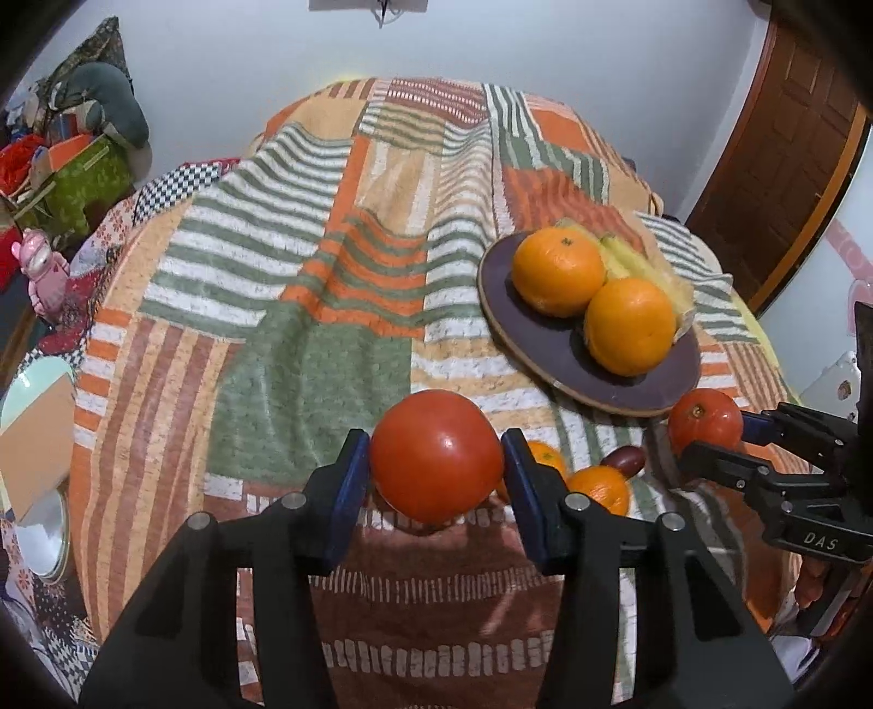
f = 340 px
The red tomato-like fruit at [435, 449] has a width of 0.04 meters.
